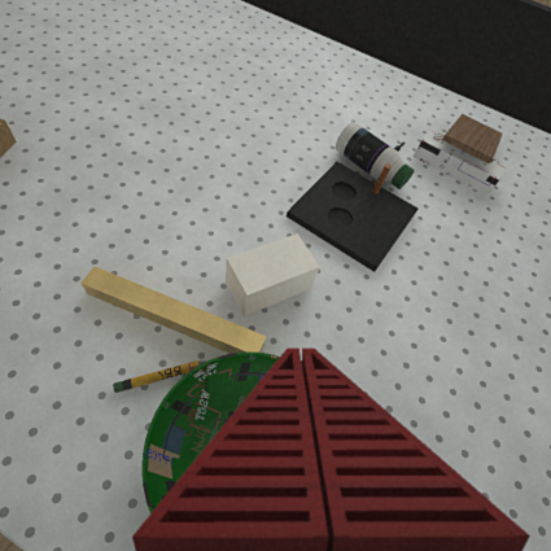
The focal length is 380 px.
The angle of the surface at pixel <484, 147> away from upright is 76°.
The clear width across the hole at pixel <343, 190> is 3 cm.
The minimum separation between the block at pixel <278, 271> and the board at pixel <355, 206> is 5 cm.
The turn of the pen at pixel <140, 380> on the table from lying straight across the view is 19°.
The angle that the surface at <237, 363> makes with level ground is 57°.
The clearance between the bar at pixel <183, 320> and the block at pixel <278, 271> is 2 cm.
